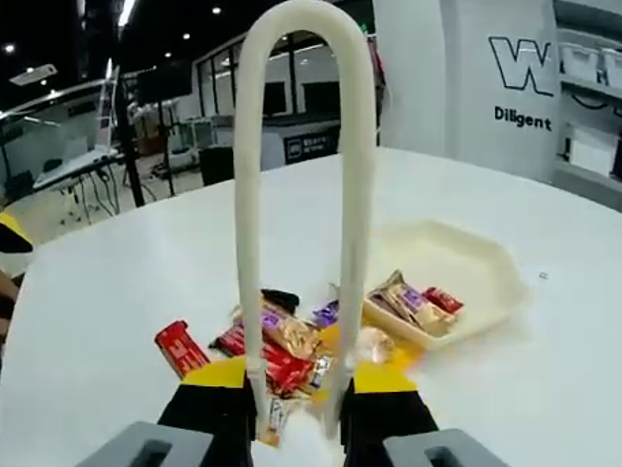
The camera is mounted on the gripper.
Comparing point (93, 277) and point (408, 127), the more distant object is point (408, 127).
Depth comparison of point (484, 396) and point (325, 68): the farther is point (325, 68).
Along the camera's viewing axis, point (454, 195) is 567 mm out.
From the viewpoint of this photo, point (435, 266) is 326 mm away.
The camera sees point (512, 281) at a depth of 246 mm.
The direct distance between point (484, 396) and point (325, 68) works out to 4037 mm.
